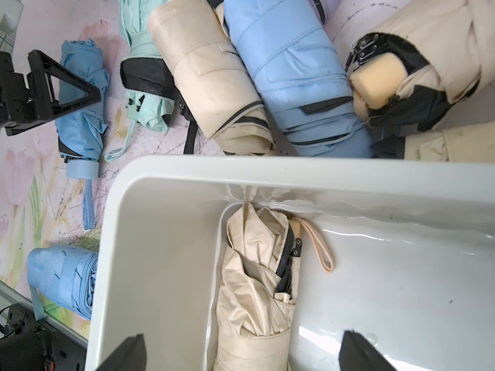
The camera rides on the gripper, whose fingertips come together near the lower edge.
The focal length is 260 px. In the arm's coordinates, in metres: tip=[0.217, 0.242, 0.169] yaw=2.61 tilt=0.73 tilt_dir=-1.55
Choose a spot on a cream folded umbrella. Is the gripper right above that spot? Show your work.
Cream folded umbrella: at (254, 287)
Spot straight below the gripper: (315, 284)
Offset right in the picture ≈ -0.036 m
Offset up in the picture ≈ 0.003 m
Picture right, in the arm's axes = (cos(yaw), sin(yaw)) = (cos(2.61), sin(2.61)) = (-0.862, 0.507)
Picture up, in the arm's axes = (-sin(yaw), cos(yaw)) = (-0.507, -0.862)
Move = offset right × picture right + offset up × picture up = -0.036 × (-0.862, 0.507) + 0.003 × (-0.507, -0.862) = (0.030, -0.021) m
Target = tip + move = (0.217, 0.242) + (0.030, -0.021) = (0.247, 0.221) m
Length of the move = √(0.030² + (-0.021)²) = 0.037 m
Lined up (within 0.02 m)? 0.037 ≥ 0.02, so no
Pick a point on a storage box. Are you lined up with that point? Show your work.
Storage box: at (315, 170)
Spot straight below the gripper: (315, 284)
Offset right in the picture ≈ 0.027 m
Offset up in the picture ≈ 0.061 m
Picture right, in the arm's axes = (cos(yaw), sin(yaw)) = (cos(2.61), sin(2.61)) = (-0.862, 0.507)
Picture up, in the arm's axes = (-sin(yaw), cos(yaw)) = (-0.507, -0.862)
Move = offset right × picture right + offset up × picture up = 0.027 × (-0.862, 0.507) + 0.061 × (-0.507, -0.862) = (-0.054, -0.039) m
Target = tip + move = (0.217, 0.242) + (-0.054, -0.039) = (0.163, 0.203) m
Length of the move = √((-0.054)² + (-0.039)²) = 0.067 m
Lined up (within 0.02 m)? 0.067 ≥ 0.02, so no
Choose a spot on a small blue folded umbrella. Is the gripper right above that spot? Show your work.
Small blue folded umbrella: at (80, 128)
Spot straight below the gripper: (315, 284)
Offset right in the picture ≈ -0.282 m
Offset up in the picture ≈ 0.168 m
Picture right, in the arm's axes = (cos(yaw), sin(yaw)) = (cos(2.61), sin(2.61)) = (-0.862, 0.507)
Picture up, in the arm's axes = (-sin(yaw), cos(yaw)) = (-0.507, -0.862)
Move = offset right × picture right + offset up × picture up = -0.282 × (-0.862, 0.507) + 0.168 × (-0.507, -0.862) = (0.158, -0.288) m
Target = tip + move = (0.217, 0.242) + (0.158, -0.288) = (0.375, -0.046) m
Length of the move = √(0.158² + (-0.288)²) = 0.328 m
Lined up (within 0.02 m)? 0.328 ≥ 0.02, so no
